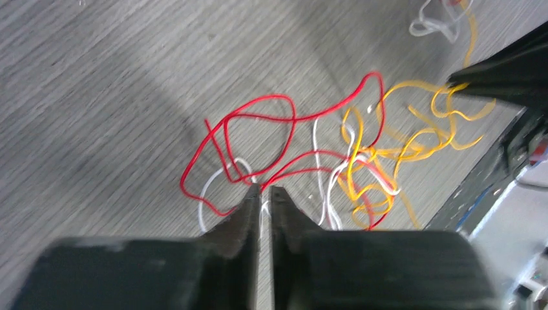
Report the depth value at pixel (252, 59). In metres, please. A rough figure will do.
0.16 m

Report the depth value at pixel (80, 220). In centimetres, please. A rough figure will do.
14 cm

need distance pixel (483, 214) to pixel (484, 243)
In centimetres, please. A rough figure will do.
8 cm

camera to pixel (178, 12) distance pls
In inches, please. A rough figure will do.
5 in

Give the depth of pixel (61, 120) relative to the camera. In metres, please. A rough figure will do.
0.12 m

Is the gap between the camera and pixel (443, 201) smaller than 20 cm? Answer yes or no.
no

